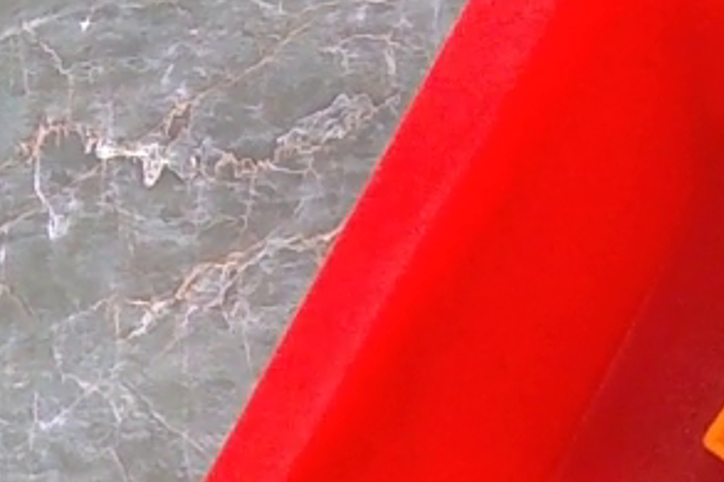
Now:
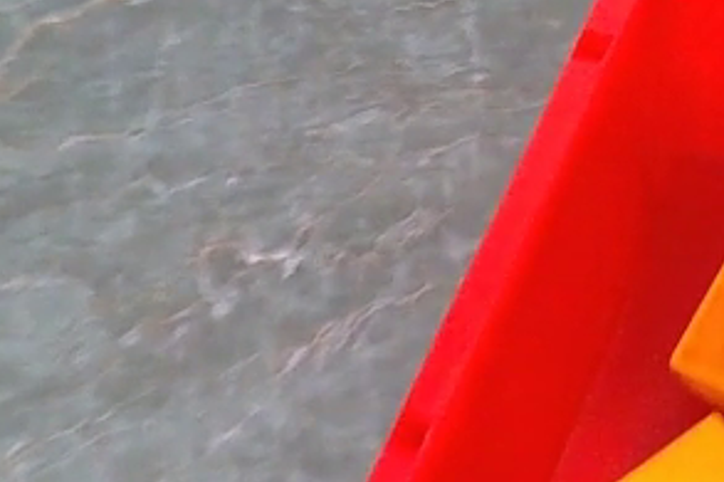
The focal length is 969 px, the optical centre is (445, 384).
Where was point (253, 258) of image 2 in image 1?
[106, 151]
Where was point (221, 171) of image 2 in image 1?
[72, 9]
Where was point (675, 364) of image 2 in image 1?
[712, 442]
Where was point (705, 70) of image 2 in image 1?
out of view
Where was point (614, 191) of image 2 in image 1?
[630, 130]
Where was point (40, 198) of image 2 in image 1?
out of view
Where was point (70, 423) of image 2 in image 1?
out of view
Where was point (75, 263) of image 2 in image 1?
out of view
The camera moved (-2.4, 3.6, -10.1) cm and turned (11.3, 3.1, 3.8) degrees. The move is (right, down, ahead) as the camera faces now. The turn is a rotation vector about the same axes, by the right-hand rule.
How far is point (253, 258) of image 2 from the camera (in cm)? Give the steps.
Match in image 1: (106, 151)
Lens distortion: small
With the camera's turn undone = (106, 151) rotated by (-11.3, -3.1, -3.8) degrees = (47, 368)
Shift in x = 47 − 253 = -206 px
Pixels from centre = 47 − 445 = -398 px
Depth = (focal length × move right − pixels from centre × move ahead) ÷ shift = (969 × (-2.4) − (-398) × (-10.1)) ÷ (-206) = (-2325.6 − 4019.8) ÷ (-206) = -6345.4 ÷ (-206) = 30.8 cm
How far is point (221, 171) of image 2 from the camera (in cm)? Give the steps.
Match in image 1: (72, 9)
Lens distortion: small
With the camera's turn undone = (72, 9) rotated by (-11.3, -3.1, -3.8) degrees = (14, 236)
Shift in x = 14 − 221 = -207 px
Pixels from centre = 14 − 445 = -431 px
Depth = (focal length × move right − pixels from centre × move ahead) ÷ shift = (969 × (-2.4) − (-431) × (-10.1)) ÷ (-207) = (-2325.6 − 4353.1) ÷ (-207) = -6678.7 ÷ (-207) = 32.3 cm
